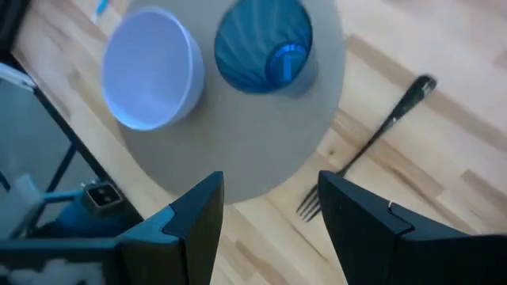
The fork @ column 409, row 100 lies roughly 0.235 m from the fingertips.
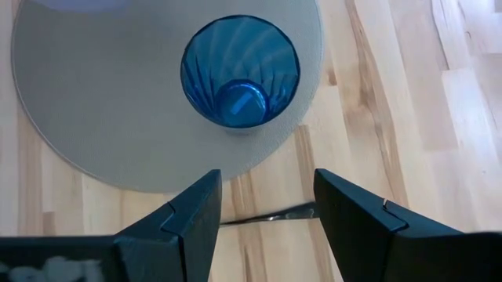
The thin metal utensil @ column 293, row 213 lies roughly 0.191 m from the fingertips.
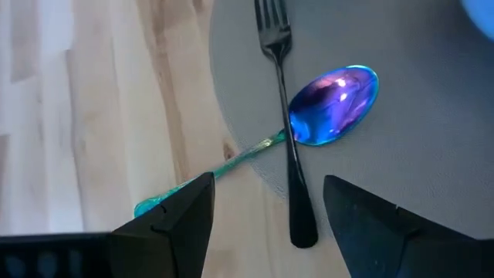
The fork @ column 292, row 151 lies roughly 0.076 m from the fingertips.
